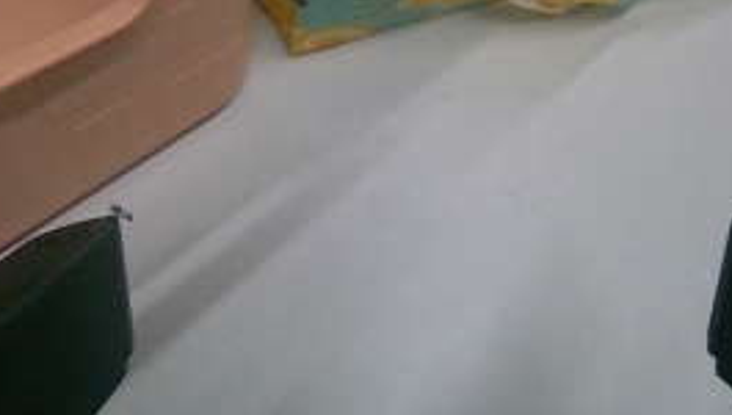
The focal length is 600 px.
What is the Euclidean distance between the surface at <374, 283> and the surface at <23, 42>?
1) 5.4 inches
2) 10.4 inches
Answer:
1
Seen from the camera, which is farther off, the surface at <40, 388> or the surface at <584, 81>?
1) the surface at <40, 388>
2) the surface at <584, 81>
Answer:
2
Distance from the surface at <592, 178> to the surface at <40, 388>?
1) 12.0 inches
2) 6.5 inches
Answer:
2
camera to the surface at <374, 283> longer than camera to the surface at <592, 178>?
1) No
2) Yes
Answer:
1
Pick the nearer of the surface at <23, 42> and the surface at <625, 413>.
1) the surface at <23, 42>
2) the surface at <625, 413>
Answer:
2
